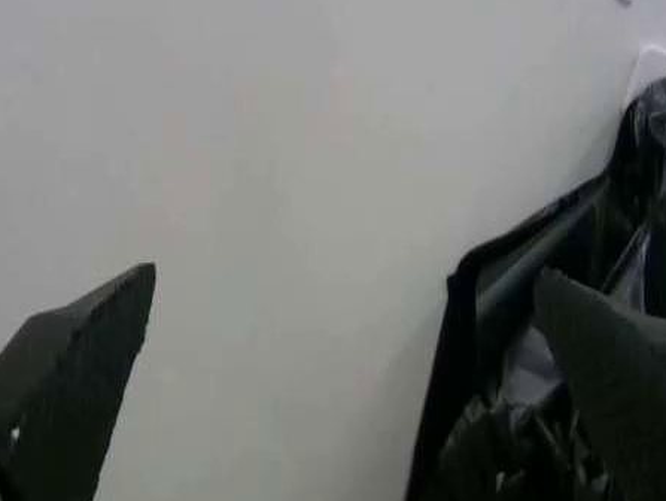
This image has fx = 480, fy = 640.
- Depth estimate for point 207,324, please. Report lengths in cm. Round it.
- 45 centimetres
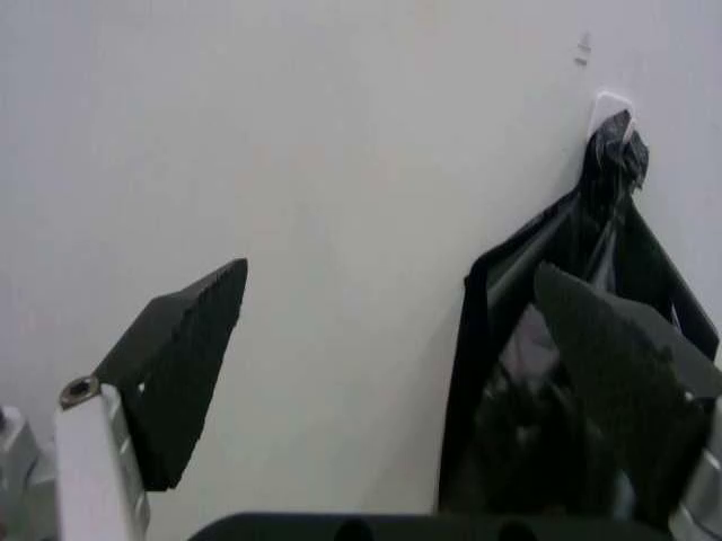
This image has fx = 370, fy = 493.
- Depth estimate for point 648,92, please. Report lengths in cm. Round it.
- 46 centimetres
